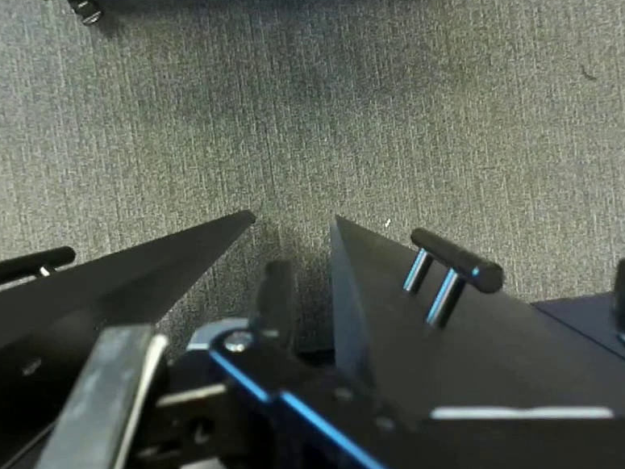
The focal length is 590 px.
Camera distance of the surface at [465, 434]? Tell me briefly.
The distance between the lens and the surface at [465, 434] is 3.4 inches.

Camera distance of the surface at [599, 97]? Tell me briefly.
The distance between the lens and the surface at [599, 97] is 36.5 inches.

Camera distance of the surface at [235, 201]? Tell me briefly.
The distance between the lens and the surface at [235, 201] is 38.6 inches.

Camera distance of the surface at [113, 123]? Tell me briefly.
The distance between the lens and the surface at [113, 123] is 38.5 inches.

